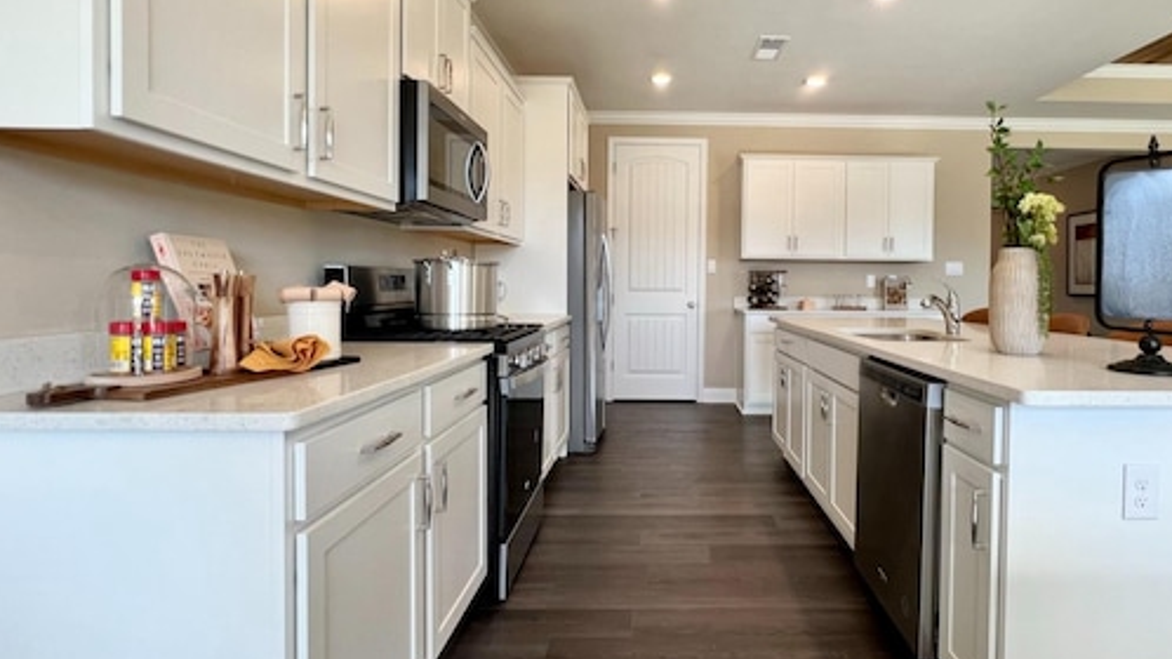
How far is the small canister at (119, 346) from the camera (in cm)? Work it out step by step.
Edges: (120, 320), (120, 373)
Physical size ≈ 10.3 cm
Size in the image = 373 - 320 = 53 px
Focal length ≈ 630 px
Depth = focal length × physical size / size in the image = 630 × 10.3 / 53 = 122.4 cm
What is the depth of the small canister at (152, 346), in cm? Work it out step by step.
Edges: (152, 319), (152, 372)
Physical size ≈ 10.4 cm
Size in the image = 372 - 319 = 53 px
Depth = focal length × physical size / size in the image = 630 × 10.4 / 53 = 123.6 cm
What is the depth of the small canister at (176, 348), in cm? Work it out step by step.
Edges: (175, 319), (175, 370)
Physical size ≈ 10.5 cm
Size in the image = 370 - 319 = 51 px
Depth = focal length × physical size / size in the image = 630 × 10.5 / 51 = 129.7 cm
